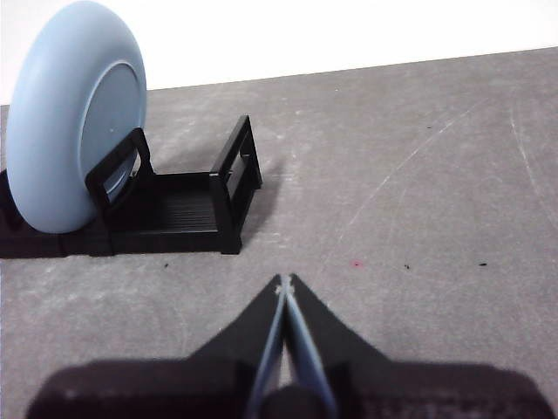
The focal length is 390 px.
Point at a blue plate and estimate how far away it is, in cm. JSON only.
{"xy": [80, 95], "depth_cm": 28.0}
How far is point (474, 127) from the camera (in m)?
0.466
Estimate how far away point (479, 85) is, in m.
0.574
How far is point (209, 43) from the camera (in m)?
0.750
